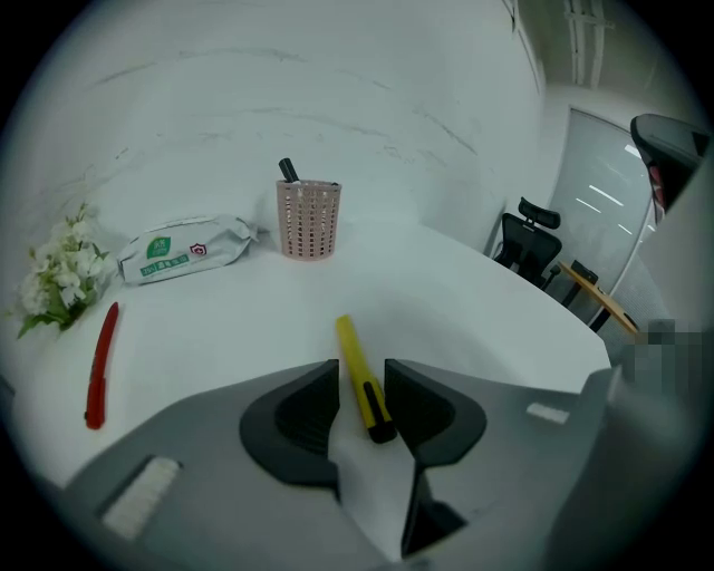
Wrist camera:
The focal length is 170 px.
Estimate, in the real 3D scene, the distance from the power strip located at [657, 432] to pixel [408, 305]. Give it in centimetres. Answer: I can't tell, because I don't see any power strip.
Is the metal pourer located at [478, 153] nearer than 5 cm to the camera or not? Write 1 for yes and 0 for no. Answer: I'd need a view that shows the metal pourer, and this one doesn't.
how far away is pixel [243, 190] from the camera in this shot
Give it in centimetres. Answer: 21.7 cm
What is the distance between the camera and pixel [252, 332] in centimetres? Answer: 12.4 cm
